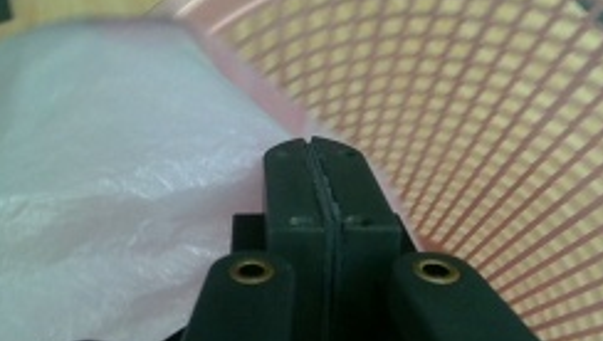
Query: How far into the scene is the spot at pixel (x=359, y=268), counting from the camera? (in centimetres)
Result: 7.8 centimetres
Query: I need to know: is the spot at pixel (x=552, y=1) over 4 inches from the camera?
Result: yep
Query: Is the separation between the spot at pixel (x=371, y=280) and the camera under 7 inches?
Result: yep
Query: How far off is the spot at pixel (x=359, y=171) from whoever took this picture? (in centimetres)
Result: 9.6 centimetres
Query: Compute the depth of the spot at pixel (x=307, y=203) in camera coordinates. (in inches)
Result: 3.3 inches
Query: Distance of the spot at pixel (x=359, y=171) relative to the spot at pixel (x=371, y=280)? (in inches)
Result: 0.9 inches
